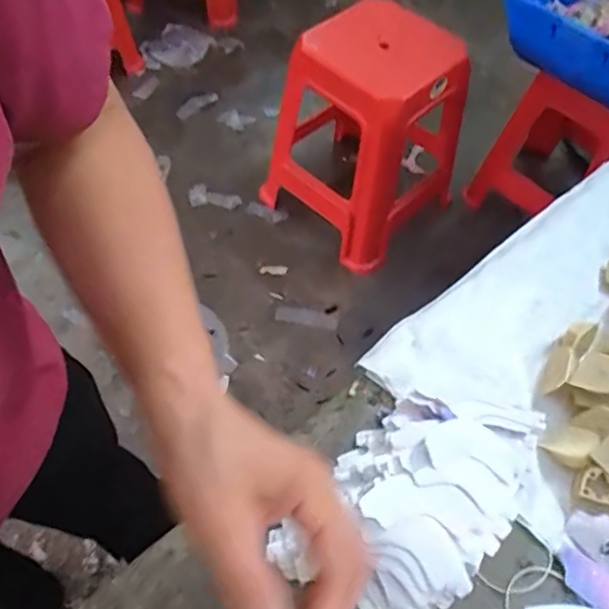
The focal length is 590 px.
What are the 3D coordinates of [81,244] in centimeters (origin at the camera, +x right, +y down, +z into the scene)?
(-12.5, -3.4, 33.0)

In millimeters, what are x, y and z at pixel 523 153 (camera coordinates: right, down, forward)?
(711, -491, 1894)

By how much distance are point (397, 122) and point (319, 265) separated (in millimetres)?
421

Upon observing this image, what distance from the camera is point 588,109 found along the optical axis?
1.273 metres

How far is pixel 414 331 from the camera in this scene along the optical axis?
626 mm

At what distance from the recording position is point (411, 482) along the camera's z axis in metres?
0.481

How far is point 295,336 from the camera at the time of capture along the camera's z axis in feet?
4.746

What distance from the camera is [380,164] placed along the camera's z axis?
1.338m

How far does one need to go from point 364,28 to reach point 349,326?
673 mm

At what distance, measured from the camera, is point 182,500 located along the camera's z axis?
26.5cm

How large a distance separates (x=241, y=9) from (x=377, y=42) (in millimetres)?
1057

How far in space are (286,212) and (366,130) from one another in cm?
39.9

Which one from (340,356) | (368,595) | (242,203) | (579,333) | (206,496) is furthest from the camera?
(242,203)

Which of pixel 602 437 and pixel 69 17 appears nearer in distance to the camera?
pixel 69 17

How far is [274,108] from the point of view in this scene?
179.4 cm

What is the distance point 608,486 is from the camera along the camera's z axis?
0.515 metres

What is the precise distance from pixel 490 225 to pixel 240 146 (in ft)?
2.715

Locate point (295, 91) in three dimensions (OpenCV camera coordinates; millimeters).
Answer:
(-20, -487, 1341)

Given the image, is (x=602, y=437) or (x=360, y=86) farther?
(x=360, y=86)

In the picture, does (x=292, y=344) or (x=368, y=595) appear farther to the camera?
(x=292, y=344)

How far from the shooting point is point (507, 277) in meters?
0.693

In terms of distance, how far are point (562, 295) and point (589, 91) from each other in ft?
2.438

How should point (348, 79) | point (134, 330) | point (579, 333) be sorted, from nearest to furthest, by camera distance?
point (134, 330) < point (579, 333) < point (348, 79)
